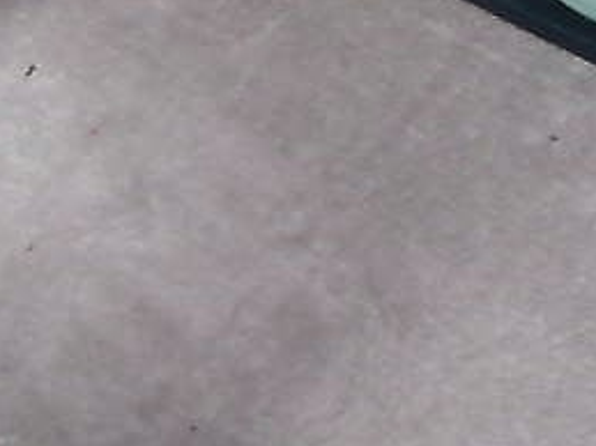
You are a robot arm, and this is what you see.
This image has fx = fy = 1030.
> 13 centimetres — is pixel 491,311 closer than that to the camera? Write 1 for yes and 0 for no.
0
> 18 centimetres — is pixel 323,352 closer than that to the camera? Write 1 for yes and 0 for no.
0
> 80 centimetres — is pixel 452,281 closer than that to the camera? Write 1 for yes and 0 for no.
1
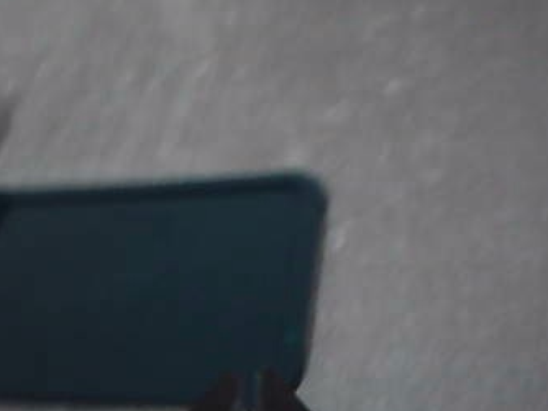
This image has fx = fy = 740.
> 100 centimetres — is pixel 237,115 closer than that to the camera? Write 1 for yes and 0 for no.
1
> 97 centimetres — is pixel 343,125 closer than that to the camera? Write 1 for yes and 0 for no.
1
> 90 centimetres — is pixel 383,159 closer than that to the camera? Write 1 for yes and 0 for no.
1
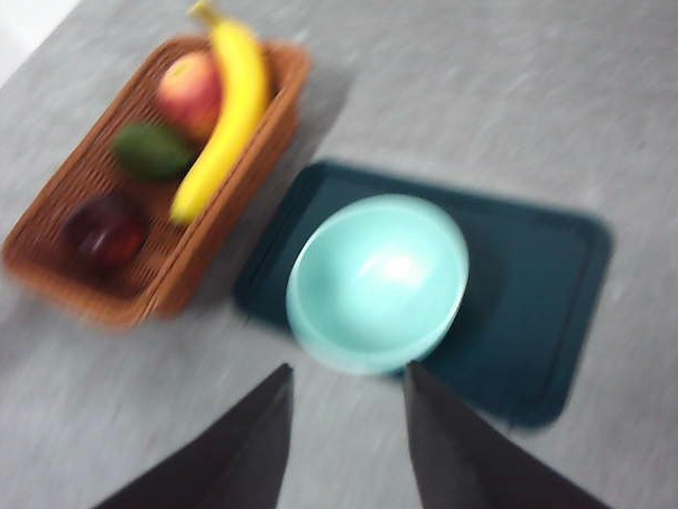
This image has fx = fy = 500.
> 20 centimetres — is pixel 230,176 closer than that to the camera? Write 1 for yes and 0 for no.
0
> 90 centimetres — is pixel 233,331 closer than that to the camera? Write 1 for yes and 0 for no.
1
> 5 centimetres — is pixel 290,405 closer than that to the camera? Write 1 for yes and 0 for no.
0
